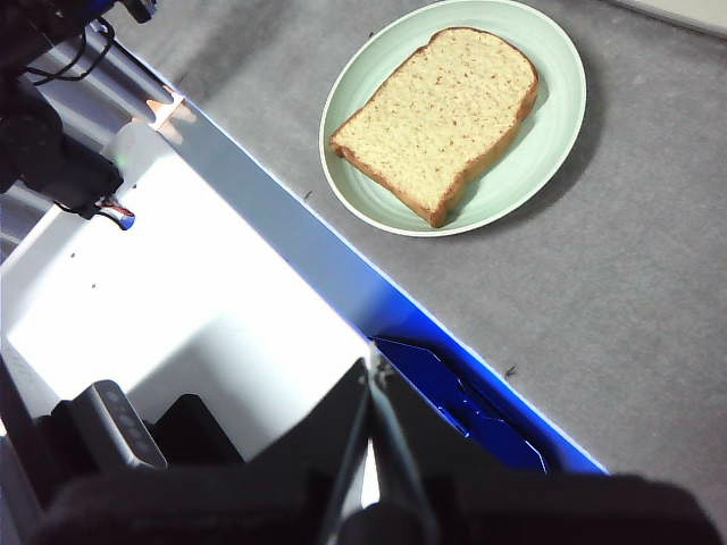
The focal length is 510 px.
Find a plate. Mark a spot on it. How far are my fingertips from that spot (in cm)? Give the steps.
Where the fingertips would meet: pixel (372, 369), depth ≈ 13.4 cm
Plate: pixel (557, 148), depth ≈ 35.7 cm
Forward = object depth - fingertip depth = 35.7 - 13.4 = 22.3 cm
Right of the fingertips ≈ 12.8 cm
Down from the fingertips ≈ -11.1 cm
Distance = √(forward² + right² + down²) = √(22.3² + 12.8² + (-11.1)²) = 28.0 cm
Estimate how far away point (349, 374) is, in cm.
11.6
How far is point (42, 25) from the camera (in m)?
0.36
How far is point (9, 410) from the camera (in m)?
0.27
